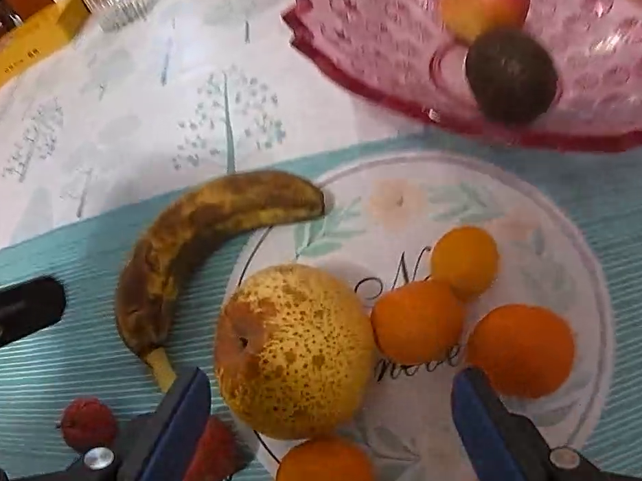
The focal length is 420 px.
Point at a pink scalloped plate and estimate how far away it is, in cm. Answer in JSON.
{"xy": [364, 20], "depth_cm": 26.6}
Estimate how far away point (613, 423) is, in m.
0.155
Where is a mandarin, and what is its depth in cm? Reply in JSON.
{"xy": [521, 346], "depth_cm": 14.6}
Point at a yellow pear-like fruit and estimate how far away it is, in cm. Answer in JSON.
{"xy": [292, 339], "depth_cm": 14.4}
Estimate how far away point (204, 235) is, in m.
0.219
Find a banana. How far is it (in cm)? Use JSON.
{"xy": [227, 206], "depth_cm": 21.7}
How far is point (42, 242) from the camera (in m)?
0.272
